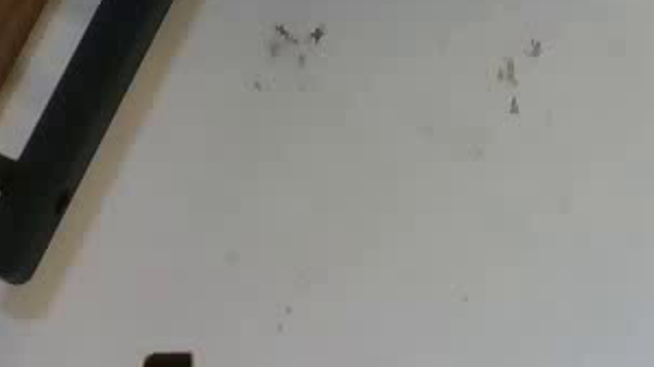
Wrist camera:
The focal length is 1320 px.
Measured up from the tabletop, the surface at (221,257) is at 0.0 centimeters.
